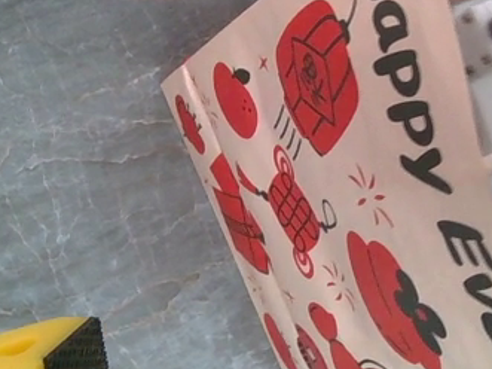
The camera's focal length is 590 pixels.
is it lined up with the bag at (x=324, y=115) within 1 in or not
(a) Yes
(b) No
a
what's the forward distance to the bag at (x=324, y=115) from the fingertips along the gripper's pointing direction
(a) 24 in
(b) 8 in
(c) 14 in
(d) 5 in
d
